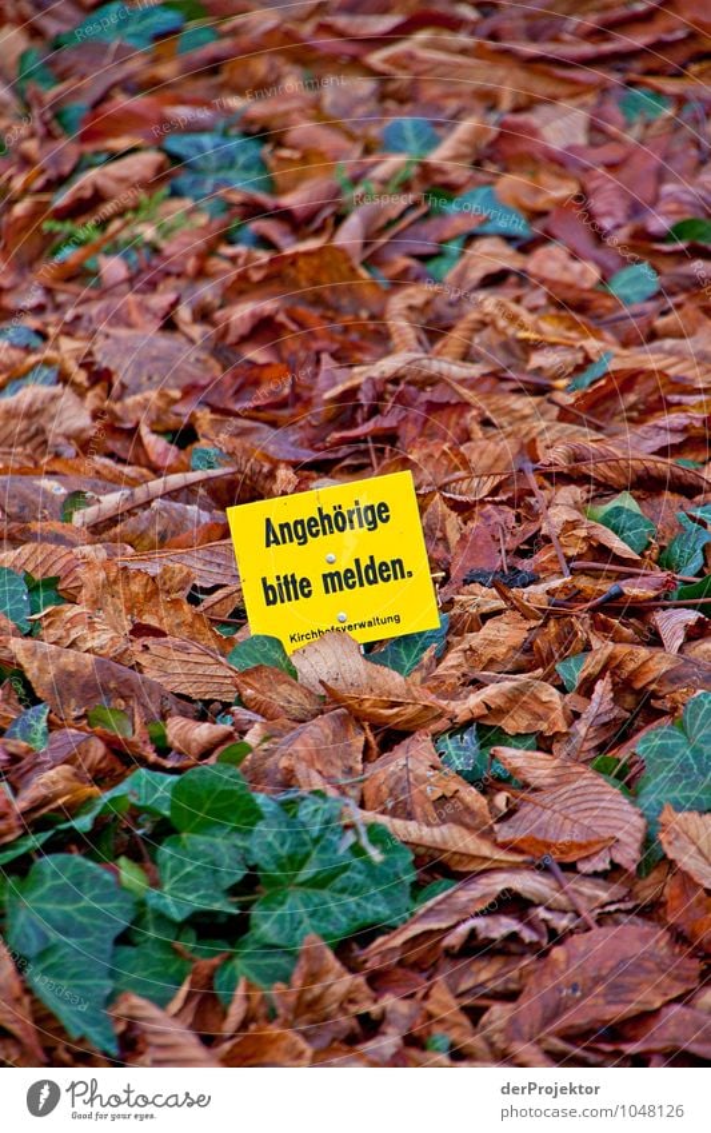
Question: the yellow metal plate vs the brown leaf at [490, 901], which is further away
Answer: The yellow metal plate.

Question: If you measured from the camera, would pixel [591, 354] or the fallen leaf at [570, 813] be closer?
Answer: The fallen leaf at [570, 813].

Question: For this image, determine the depth of the green ivy leaf at [326, 877]. No need to be exact.
Answer: 85 centimetres.

